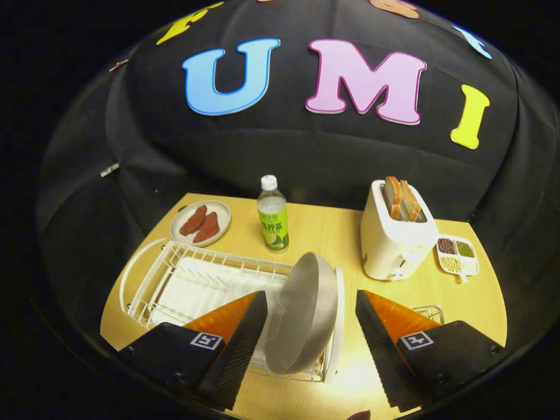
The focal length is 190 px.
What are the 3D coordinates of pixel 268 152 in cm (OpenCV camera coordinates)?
(-4.3, -20.4, 57.3)

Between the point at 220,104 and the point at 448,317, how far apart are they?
88.5 cm

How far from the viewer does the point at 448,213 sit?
59.2 centimetres

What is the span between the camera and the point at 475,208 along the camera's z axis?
541mm

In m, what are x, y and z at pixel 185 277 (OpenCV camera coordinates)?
(-0.234, 0.178, 0.391)

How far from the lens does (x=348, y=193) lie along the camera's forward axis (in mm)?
621

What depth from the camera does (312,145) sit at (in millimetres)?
531

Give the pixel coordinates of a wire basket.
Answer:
(430,313)

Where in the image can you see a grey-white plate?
[301, 312]

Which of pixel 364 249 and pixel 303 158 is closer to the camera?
pixel 364 249

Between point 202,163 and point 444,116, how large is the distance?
0.846 m

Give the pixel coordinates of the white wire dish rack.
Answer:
(193, 280)

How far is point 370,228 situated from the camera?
377 millimetres

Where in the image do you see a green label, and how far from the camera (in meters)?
[273,220], 0.382 meters

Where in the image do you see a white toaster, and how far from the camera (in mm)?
[395, 239], 282 mm

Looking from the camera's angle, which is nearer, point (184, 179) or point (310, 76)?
point (310, 76)

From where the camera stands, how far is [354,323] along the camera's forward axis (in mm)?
289

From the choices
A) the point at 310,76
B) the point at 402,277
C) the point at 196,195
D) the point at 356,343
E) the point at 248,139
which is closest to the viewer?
the point at 356,343

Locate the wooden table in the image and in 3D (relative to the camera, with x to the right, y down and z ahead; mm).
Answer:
(334, 233), at (146, 73, 496)

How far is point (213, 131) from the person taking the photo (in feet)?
1.807

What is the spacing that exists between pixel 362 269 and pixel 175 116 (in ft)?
2.593

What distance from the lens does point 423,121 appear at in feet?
1.285

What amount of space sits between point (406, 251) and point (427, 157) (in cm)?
42.5
